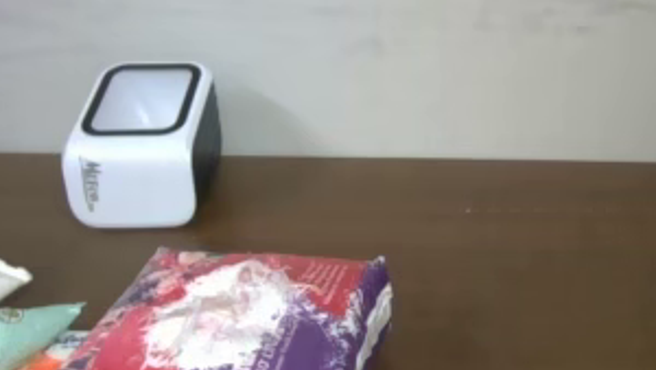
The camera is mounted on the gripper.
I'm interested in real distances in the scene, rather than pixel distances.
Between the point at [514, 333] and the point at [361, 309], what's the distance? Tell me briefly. ~0.109 m
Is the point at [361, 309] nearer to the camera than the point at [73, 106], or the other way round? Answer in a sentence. The point at [361, 309] is in front.
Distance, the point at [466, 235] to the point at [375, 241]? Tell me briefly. Approximately 0.065 m.
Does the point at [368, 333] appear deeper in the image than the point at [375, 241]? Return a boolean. False
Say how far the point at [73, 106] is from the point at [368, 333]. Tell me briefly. Best guess: 0.437 m.
